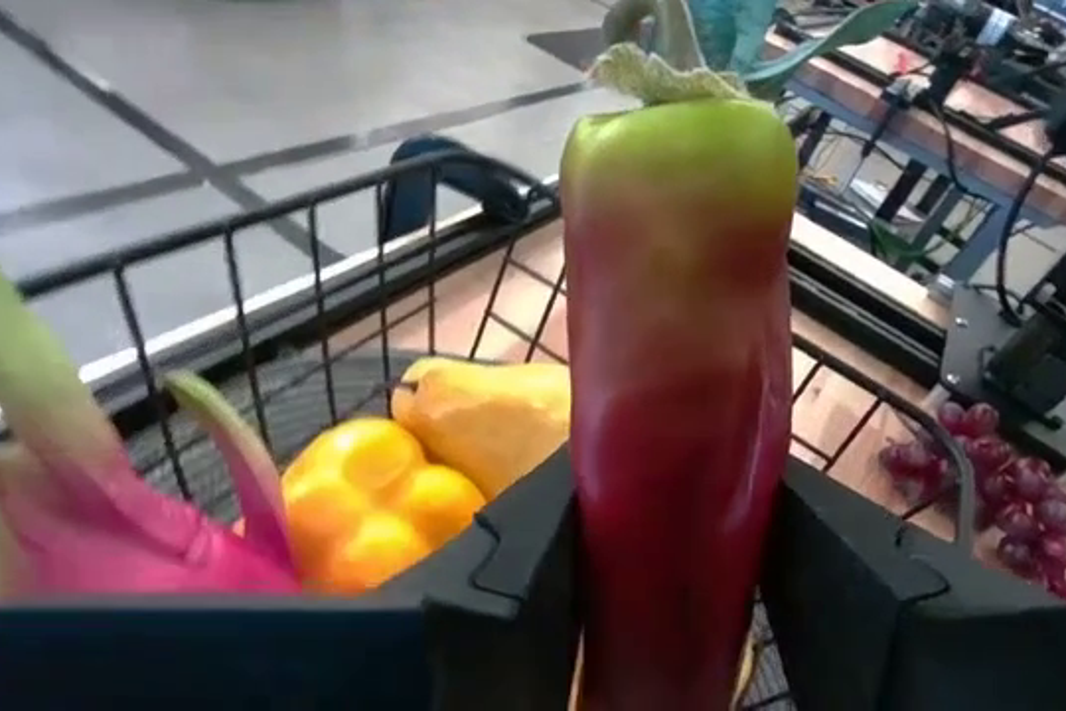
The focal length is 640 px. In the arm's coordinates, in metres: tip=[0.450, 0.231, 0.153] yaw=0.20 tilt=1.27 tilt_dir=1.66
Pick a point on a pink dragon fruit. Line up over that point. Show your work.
Pink dragon fruit: pixel (68, 534)
Spot straight below the gripper: below the image
Error right in the image ≈ -0.097 m
Error up in the image ≈ -0.007 m (as if seen from straight overhead; perspective puts the point's pixel above the landing spot)
Image right, in the arm's axes = (cos(yaw), sin(yaw)) = (cos(0.20), sin(0.20)) = (0.980, 0.199)
Image up, in the arm's axes = (-sin(yaw), cos(yaw)) = (-0.199, 0.980)
Move = error right × image right + error up × image up = -0.097 × (0.980, 0.199) + (-0.007) × (-0.199, 0.980) = (-0.094, -0.026) m
Target = tip + move = (0.450, 0.231) + (-0.094, -0.026) = (0.356, 0.205) m
Length of the move = √((-0.094)² + (-0.026)²) = 0.098 m
Lined up before the move (within 0.02 m)? 0.098 ≥ 0.02, so no
